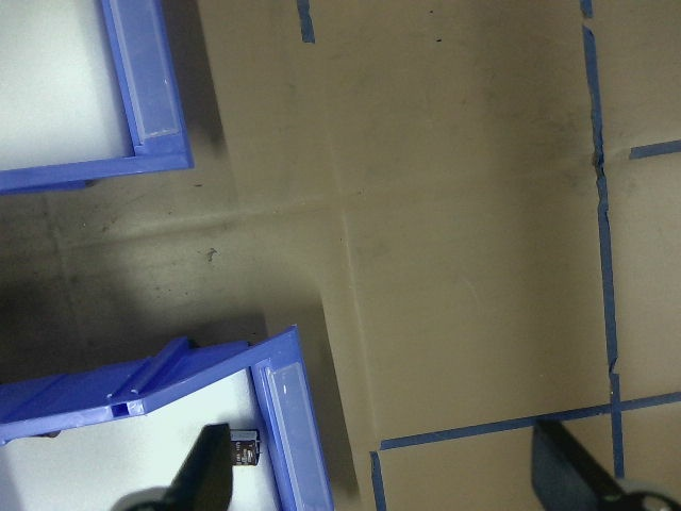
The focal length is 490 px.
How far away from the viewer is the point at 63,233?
0.430 meters

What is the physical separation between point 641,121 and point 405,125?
0.683 ft

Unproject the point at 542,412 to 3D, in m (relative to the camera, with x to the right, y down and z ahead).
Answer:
(0.190, 0.152, 0.473)

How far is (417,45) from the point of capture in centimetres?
41.6

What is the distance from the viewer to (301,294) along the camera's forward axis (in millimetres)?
446

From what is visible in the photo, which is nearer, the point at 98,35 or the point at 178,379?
the point at 178,379

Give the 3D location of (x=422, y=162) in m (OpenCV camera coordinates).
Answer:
(0.068, -0.081, 0.431)

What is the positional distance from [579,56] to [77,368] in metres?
0.525

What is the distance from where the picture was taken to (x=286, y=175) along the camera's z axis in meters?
0.429

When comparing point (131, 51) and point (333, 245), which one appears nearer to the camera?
point (131, 51)

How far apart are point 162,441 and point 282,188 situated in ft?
0.838

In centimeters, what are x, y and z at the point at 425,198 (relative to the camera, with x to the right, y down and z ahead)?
(7.1, -5.0, 43.6)

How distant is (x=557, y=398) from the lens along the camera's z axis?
1.546 ft

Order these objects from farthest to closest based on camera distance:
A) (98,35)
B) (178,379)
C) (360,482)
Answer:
(360,482), (98,35), (178,379)

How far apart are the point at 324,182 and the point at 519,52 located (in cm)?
20.0

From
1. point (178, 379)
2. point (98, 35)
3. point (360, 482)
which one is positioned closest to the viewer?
point (178, 379)

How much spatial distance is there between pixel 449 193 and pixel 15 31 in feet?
1.272

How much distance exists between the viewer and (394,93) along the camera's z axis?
1.382 feet

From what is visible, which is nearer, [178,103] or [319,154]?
[178,103]

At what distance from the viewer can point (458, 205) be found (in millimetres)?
438

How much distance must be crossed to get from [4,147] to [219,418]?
29.9 cm

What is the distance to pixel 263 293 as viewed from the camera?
0.445m

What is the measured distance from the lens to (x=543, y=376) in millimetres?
467
